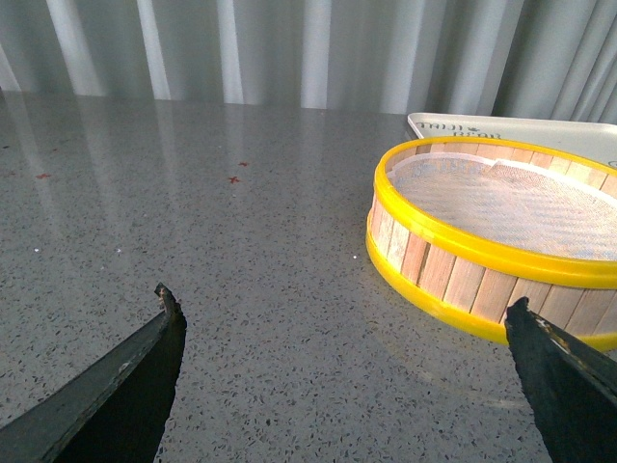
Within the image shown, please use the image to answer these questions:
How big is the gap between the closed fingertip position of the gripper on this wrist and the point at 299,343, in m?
0.143

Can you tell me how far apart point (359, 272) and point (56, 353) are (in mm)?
206

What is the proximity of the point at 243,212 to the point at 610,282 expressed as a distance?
28.6 cm

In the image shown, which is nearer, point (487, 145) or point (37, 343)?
point (37, 343)

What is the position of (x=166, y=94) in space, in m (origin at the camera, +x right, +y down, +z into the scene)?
(-0.270, -0.272, 0.728)

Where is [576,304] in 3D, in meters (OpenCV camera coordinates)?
(0.155, 0.039, 0.220)

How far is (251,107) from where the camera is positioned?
71.3 centimetres

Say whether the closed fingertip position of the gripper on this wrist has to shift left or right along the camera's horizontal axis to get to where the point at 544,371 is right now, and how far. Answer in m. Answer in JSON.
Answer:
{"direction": "right", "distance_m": 0.044}

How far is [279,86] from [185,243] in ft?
1.645

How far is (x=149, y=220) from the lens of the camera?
0.354 m

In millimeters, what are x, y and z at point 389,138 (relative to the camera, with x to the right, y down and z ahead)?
(126, -153, 596)

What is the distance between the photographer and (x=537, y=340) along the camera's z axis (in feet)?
0.286

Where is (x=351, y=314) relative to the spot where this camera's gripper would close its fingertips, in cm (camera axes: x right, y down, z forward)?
(2.0, 3.1, 15.9)

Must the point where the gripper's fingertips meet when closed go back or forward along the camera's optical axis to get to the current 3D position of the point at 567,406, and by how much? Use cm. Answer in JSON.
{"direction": "back", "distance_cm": 2.2}

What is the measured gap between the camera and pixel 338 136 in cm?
59.3

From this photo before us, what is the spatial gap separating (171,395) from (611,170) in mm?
393

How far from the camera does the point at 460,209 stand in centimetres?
33.6

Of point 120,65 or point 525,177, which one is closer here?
point 525,177

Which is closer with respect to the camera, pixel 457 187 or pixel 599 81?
pixel 457 187

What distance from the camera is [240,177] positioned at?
44.3 centimetres

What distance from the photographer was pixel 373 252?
30.5 cm

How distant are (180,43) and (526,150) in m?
0.598

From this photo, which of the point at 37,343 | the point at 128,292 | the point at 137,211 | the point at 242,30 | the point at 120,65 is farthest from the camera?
the point at 120,65

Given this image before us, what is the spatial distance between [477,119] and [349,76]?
0.799 ft

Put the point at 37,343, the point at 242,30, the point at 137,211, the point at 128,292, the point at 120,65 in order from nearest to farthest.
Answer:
1. the point at 37,343
2. the point at 128,292
3. the point at 137,211
4. the point at 242,30
5. the point at 120,65

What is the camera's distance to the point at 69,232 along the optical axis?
0.329 metres

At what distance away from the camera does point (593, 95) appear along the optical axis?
2.255ft
